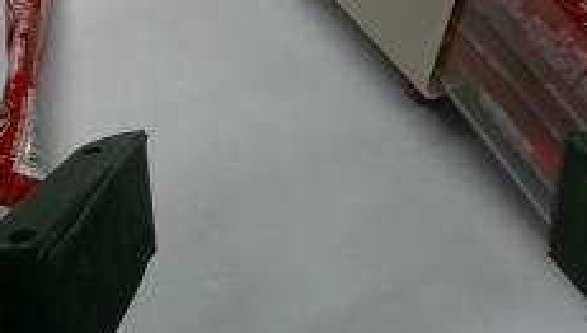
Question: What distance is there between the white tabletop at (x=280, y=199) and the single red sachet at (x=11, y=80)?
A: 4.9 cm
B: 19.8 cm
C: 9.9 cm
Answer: C

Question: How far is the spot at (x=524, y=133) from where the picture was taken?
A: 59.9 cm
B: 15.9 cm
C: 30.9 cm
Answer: B

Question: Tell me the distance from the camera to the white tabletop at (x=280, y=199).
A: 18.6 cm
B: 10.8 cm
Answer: A

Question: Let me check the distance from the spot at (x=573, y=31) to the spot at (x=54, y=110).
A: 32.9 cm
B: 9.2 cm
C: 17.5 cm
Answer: C

